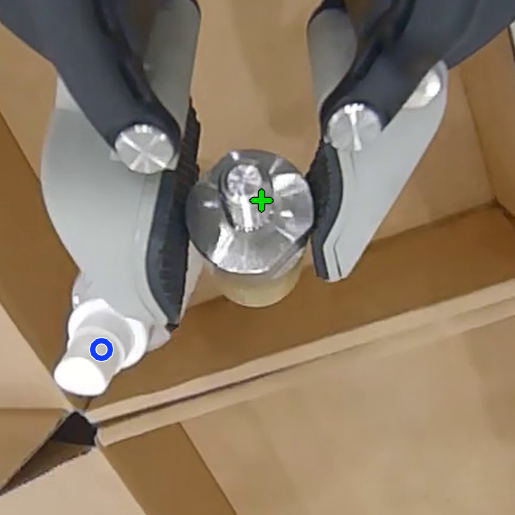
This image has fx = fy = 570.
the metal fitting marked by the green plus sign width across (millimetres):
25
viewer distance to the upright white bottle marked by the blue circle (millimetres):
165
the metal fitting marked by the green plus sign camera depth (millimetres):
112
